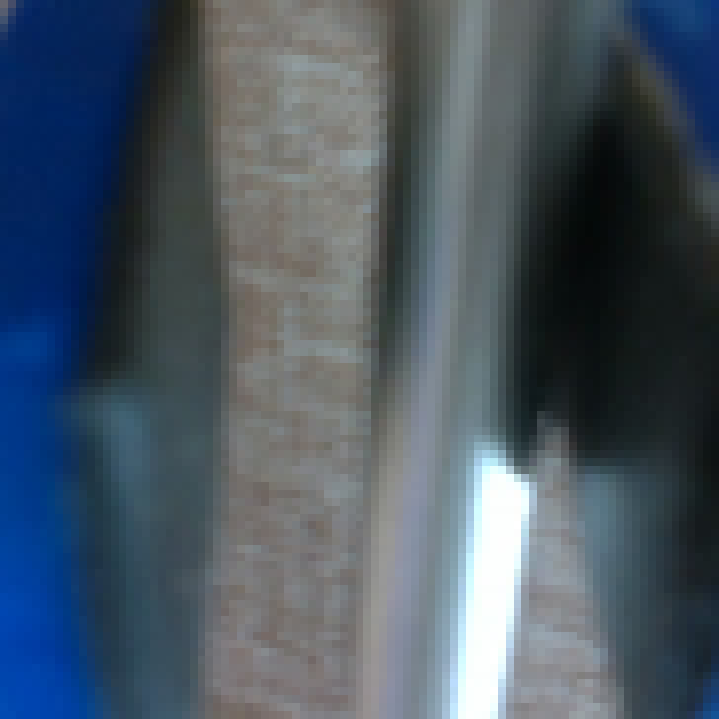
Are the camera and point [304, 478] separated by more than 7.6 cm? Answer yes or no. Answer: Yes.
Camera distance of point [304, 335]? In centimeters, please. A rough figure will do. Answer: Roughly 13 cm.
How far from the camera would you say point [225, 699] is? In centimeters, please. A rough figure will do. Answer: About 15 cm.
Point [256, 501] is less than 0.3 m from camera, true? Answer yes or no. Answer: Yes.
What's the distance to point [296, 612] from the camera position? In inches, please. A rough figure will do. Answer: Roughly 6 in from the viewpoint.
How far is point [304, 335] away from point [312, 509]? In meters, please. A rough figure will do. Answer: Best guess: 0.02 m.
